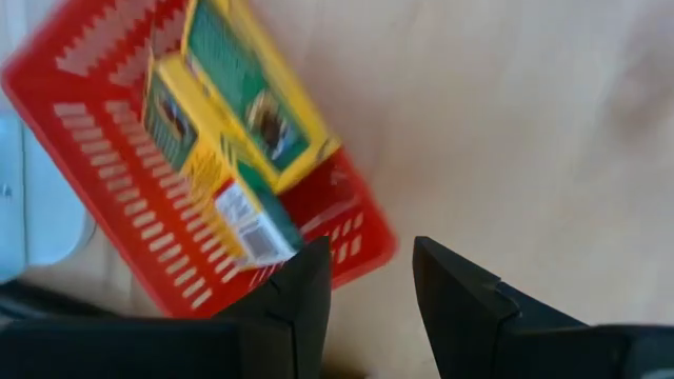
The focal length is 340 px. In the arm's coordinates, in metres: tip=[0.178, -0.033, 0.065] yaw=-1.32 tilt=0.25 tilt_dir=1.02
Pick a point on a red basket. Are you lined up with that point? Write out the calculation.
Red basket: at (95, 158)
Where the gripper would land: (377, 232)
Error right in the image ≈ -0.136 m
Error up in the image ≈ 0.028 m
Image right, in the arm's axes = (cos(yaw), sin(yaw)) = (cos(-1.32), sin(-1.32)) = (0.248, -0.969)
Image up, in the arm's axes = (-sin(yaw), cos(yaw)) = (0.969, 0.248)
Move = error right × image right + error up × image up = -0.136 × (0.248, -0.969) + 0.028 × (0.969, 0.248) = (-0.007, 0.139) m
Goal = tip + move = (0.178, -0.033) + (-0.007, 0.139) = (0.171, 0.106) m
Length of the move = √((-0.007)² + 0.139²) = 0.139 m
Lined up (within 0.02 m)? 0.139 ≥ 0.02, so no
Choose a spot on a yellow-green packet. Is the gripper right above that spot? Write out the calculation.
Yellow-green packet: at (237, 137)
Where the gripper would land: (377, 232)
Error right in the image ≈ -0.053 m
Error up in the image ≈ 0.037 m
Image right, in the arm's axes = (cos(yaw), sin(yaw)) = (cos(-1.32), sin(-1.32)) = (0.248, -0.969)
Image up, in the arm's axes = (-sin(yaw), cos(yaw)) = (0.969, 0.248)
Move = error right × image right + error up × image up = -0.053 × (0.248, -0.969) + 0.037 × (0.969, 0.248) = (0.023, 0.061) m
Goal = tip + move = (0.178, -0.033) + (0.023, 0.061) = (0.201, 0.028) m
Length of the move = √(0.023² + 0.061²) = 0.065 m
Lined up (within 0.02 m)? 0.065 ≥ 0.02, so no
